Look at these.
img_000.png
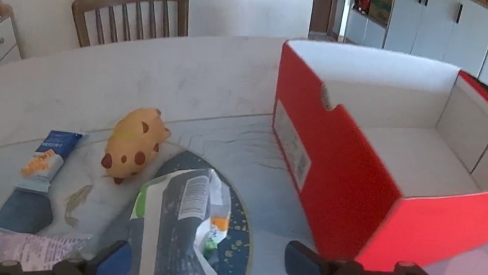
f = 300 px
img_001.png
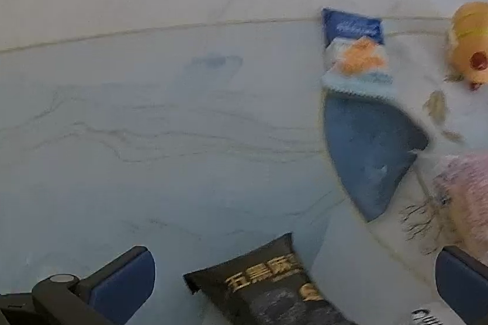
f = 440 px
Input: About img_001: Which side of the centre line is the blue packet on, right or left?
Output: right
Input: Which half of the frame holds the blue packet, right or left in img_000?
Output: left
